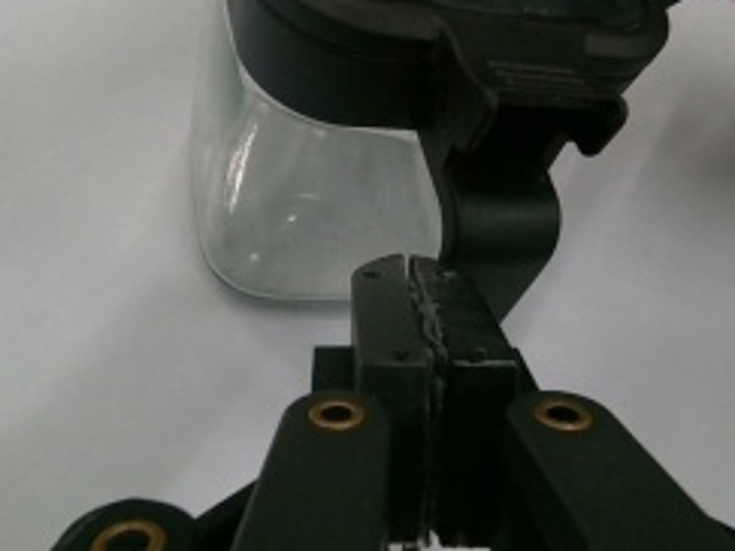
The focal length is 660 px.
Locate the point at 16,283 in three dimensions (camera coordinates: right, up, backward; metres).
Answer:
(-0.081, -0.002, -0.147)

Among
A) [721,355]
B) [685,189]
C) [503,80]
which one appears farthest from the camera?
[685,189]

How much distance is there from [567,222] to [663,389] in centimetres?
5.8

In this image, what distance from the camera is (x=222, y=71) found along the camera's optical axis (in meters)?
0.200

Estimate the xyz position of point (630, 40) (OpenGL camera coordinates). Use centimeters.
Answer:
(4.3, 3.8, -11.0)

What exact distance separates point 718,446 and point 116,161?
181mm

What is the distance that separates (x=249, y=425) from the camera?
0.480 feet

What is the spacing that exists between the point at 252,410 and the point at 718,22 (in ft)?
0.920

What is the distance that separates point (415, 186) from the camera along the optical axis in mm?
199

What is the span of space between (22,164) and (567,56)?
13.2cm

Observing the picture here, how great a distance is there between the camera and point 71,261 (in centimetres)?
15.4

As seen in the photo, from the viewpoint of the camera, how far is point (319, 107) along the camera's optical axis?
111 mm

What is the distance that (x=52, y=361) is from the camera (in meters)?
0.140

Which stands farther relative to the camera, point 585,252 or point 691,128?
point 691,128

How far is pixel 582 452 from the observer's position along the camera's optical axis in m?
0.067

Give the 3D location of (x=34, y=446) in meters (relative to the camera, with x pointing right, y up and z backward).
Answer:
(-0.068, -0.035, -0.130)

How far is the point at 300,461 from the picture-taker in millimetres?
65

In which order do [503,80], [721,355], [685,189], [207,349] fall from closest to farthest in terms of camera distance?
[503,80], [207,349], [721,355], [685,189]

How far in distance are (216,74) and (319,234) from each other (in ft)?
0.204

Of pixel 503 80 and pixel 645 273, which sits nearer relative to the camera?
pixel 503 80

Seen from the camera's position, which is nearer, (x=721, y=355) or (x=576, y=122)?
(x=576, y=122)

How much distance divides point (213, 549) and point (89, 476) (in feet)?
0.266

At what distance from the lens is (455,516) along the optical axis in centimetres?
8.1
